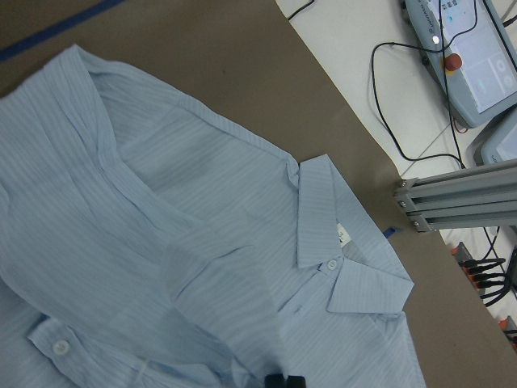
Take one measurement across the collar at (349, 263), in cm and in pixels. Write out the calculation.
Physical span ≈ 18.1 cm
Edges: (298, 187), (382, 313)
Span in pixels = sqrt((382 - 298)^2 + (313 - 187)^2) = 151 px
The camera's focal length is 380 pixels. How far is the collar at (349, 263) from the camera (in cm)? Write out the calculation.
Distance = focal length * physical span / span in pixels = 380 * 18.1 / 151 = 45.5 cm
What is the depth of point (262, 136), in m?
0.426
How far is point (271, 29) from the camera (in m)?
0.450
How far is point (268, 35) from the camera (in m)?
0.447
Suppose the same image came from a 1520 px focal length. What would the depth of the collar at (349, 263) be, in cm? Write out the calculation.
Distance = focal length * physical span / span in pixels = 1520 * 18.1 / 151 = 182.2 cm
